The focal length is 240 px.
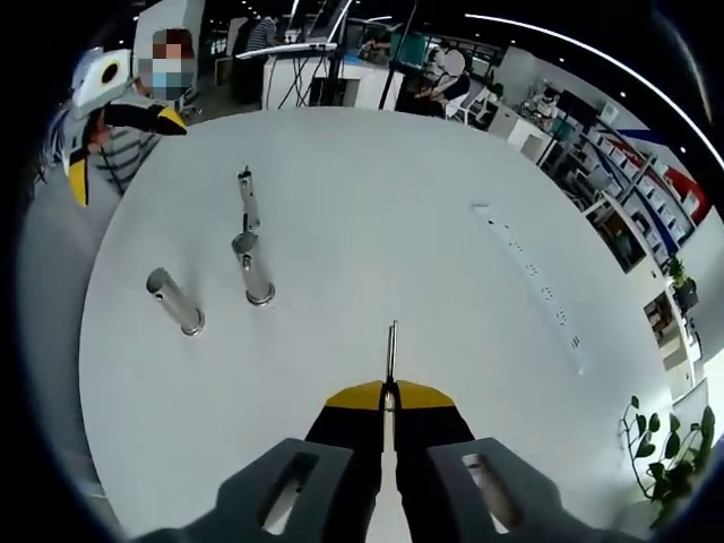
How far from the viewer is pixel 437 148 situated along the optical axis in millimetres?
466

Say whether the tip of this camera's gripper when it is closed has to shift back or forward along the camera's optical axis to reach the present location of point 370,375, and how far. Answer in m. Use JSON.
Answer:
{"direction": "forward", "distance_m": 0.051}

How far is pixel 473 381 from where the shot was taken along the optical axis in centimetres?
19.0

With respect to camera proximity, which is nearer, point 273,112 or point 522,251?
point 522,251

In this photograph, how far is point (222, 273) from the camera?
0.19m

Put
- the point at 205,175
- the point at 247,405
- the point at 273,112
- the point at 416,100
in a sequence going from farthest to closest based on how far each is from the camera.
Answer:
1. the point at 416,100
2. the point at 273,112
3. the point at 205,175
4. the point at 247,405

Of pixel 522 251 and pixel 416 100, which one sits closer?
pixel 522 251

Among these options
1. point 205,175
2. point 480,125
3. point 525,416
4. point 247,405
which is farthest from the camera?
point 480,125

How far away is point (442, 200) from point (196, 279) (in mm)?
334

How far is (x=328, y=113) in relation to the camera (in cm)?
47.0

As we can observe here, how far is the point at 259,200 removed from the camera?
10.04 inches

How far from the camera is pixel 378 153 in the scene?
38.3 cm

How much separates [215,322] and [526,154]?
4.09m

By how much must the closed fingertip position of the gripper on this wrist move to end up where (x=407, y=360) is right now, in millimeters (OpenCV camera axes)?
(22, 8, 65)

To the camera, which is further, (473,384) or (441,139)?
(441,139)

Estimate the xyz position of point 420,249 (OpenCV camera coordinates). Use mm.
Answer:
(49, -31, 267)

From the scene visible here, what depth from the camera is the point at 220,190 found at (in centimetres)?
25.3

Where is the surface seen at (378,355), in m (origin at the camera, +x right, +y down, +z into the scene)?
(0.001, 0.064, 0.187)

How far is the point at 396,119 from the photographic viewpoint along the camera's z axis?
0.54 m

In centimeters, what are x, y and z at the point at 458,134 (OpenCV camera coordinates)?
(24.5, -42.8, 59.6)

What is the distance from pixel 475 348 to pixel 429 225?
0.530ft

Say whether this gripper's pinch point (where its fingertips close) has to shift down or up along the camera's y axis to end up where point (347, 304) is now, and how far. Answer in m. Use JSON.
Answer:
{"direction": "up", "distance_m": 0.037}

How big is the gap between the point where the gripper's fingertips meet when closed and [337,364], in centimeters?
6.1

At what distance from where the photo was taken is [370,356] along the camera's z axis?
0.608 feet

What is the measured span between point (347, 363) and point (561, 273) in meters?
0.38

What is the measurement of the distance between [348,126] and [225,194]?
1.042ft

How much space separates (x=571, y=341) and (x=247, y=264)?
38.7 centimetres
